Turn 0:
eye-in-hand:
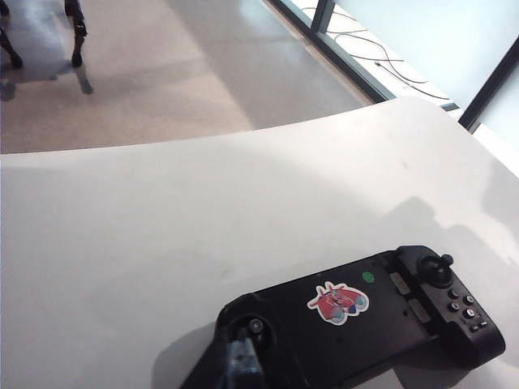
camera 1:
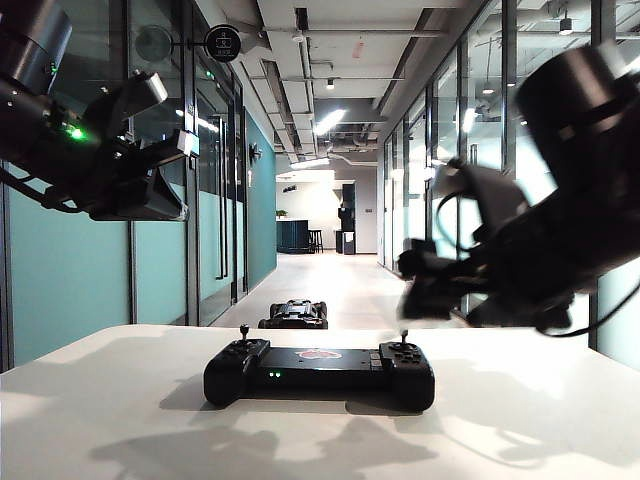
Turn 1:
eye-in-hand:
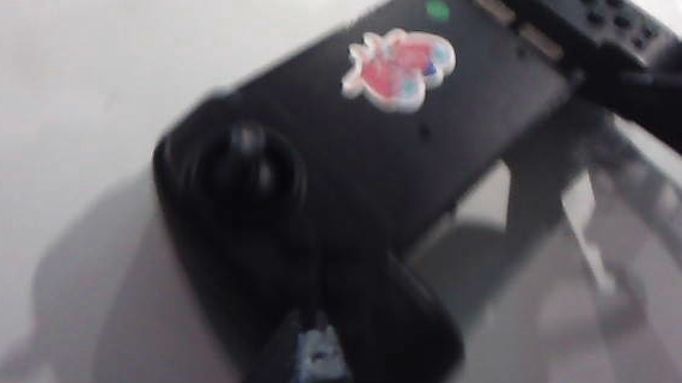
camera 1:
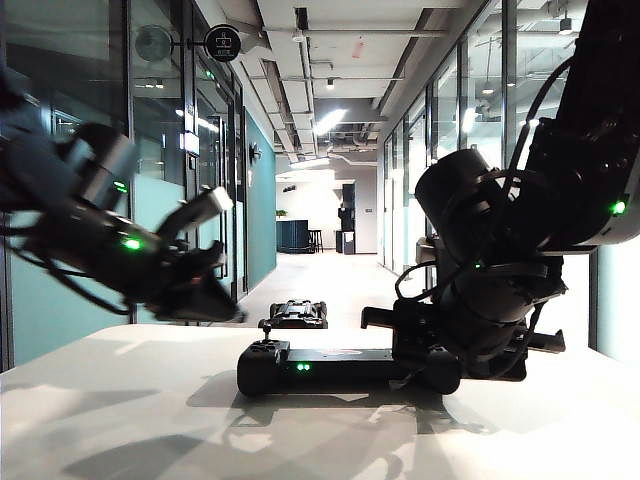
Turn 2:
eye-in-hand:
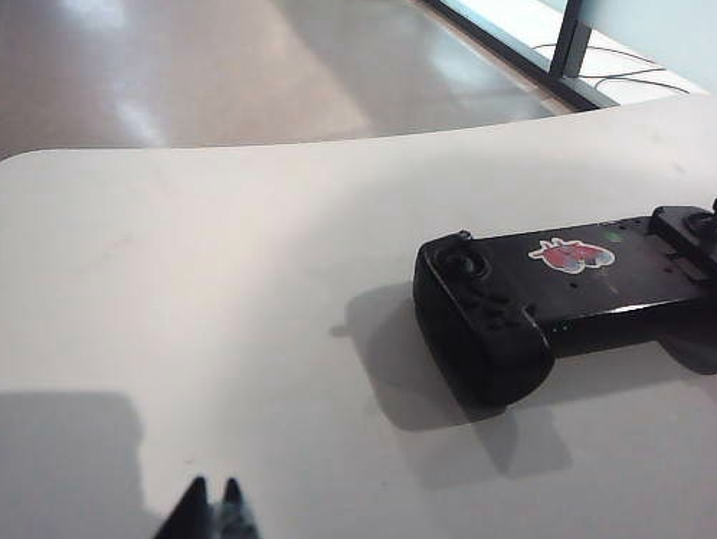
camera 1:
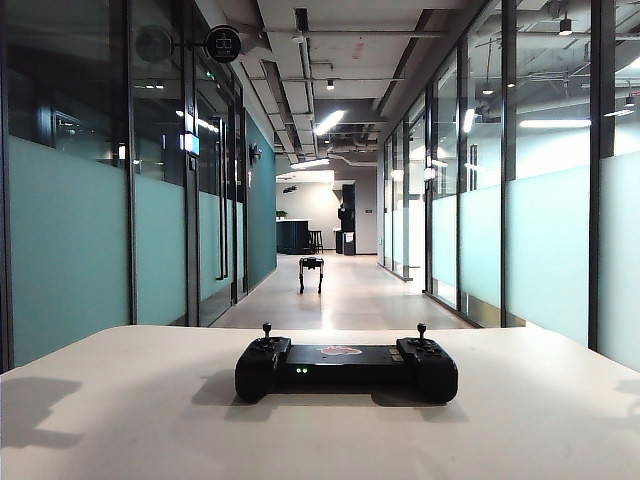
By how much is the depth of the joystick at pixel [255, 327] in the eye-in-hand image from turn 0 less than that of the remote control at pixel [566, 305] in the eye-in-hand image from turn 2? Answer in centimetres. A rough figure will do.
12 cm
